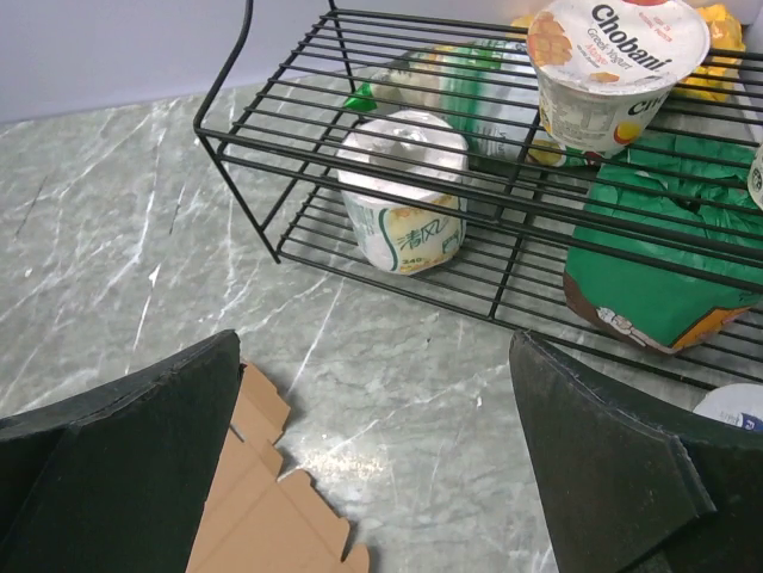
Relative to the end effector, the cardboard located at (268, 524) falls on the left.
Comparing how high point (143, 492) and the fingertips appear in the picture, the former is lower.
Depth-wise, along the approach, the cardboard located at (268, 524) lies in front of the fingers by 6 mm.
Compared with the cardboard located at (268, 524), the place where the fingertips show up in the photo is higher.
